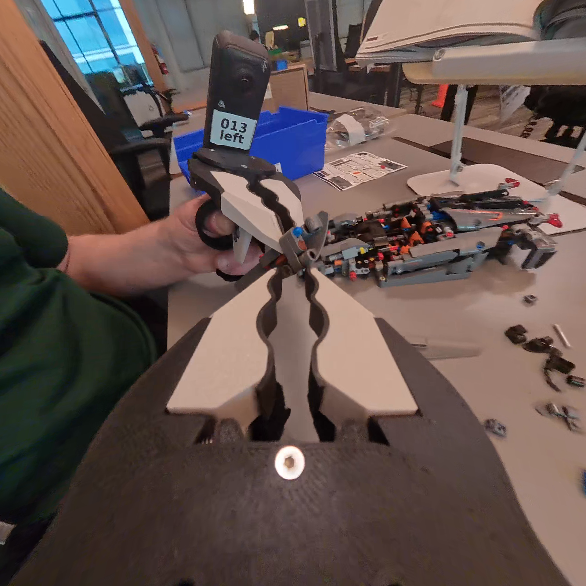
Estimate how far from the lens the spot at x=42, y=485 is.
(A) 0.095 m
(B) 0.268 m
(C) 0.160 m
C
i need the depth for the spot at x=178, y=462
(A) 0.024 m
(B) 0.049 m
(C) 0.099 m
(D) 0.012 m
B
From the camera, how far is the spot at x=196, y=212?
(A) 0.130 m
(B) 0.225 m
B
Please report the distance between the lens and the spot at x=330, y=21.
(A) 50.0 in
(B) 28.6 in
A
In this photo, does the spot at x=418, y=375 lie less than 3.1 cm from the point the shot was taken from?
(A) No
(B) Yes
A
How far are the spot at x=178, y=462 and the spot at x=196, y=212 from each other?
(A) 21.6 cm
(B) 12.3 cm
A
